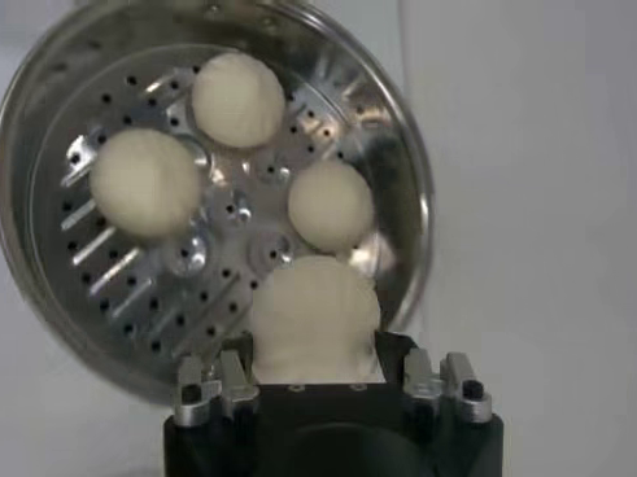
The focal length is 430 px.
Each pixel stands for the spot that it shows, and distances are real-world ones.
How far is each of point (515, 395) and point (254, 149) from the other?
390mm

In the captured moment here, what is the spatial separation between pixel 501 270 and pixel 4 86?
57.5cm

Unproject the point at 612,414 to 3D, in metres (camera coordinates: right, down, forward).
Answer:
(0.363, 0.217, 0.537)

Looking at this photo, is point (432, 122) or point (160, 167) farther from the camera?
point (432, 122)

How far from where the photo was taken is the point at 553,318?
0.525m

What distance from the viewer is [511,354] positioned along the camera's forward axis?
0.490 meters

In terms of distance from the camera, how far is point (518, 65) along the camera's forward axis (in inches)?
22.20

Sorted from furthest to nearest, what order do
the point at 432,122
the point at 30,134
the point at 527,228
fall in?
the point at 432,122, the point at 527,228, the point at 30,134

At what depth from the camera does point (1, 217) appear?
0.711 ft

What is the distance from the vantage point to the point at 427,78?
2.016ft

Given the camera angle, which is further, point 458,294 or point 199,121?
point 458,294

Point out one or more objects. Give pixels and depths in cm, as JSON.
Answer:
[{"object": "steamer", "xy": [48, 144], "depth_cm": 29.2}]

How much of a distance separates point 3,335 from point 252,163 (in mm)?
285

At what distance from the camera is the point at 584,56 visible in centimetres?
62.3

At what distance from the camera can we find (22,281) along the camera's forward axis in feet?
0.706

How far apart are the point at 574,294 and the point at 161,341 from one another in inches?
19.45

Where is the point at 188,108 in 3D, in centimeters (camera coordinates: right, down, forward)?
(-10.6, -10.6, 34.6)

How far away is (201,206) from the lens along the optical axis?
336mm
